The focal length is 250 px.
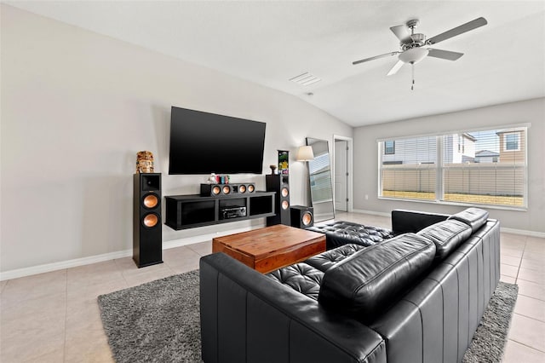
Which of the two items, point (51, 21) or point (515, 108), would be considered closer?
point (51, 21)

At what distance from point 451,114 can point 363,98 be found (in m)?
1.87

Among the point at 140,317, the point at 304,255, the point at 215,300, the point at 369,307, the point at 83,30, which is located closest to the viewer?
the point at 369,307

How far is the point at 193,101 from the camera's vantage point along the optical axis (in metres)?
3.86

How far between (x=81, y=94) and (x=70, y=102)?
0.16 metres

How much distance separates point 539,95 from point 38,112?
7.14 m

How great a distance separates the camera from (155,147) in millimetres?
3520

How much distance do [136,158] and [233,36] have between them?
2014 millimetres

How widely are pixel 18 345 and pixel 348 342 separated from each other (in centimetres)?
213

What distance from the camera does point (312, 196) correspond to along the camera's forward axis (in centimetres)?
554

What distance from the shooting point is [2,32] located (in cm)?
254

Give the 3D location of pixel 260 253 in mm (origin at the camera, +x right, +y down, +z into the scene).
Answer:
(-104, 604, 2100)

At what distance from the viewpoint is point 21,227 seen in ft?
8.69

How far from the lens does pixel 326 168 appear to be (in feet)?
19.3

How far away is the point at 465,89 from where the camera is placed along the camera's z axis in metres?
4.27

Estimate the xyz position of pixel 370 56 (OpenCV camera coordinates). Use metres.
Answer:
(1.41, -1.80, 3.60)

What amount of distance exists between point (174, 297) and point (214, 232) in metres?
1.98

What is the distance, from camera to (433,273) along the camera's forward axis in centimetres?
109

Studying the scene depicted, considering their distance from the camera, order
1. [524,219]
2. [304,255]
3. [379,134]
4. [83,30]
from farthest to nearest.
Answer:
[379,134], [524,219], [83,30], [304,255]

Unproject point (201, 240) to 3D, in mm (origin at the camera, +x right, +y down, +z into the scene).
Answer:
(-1121, 933, 3939)

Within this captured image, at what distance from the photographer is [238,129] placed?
416 cm

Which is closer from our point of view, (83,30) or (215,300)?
(215,300)

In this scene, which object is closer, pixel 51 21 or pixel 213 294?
pixel 213 294
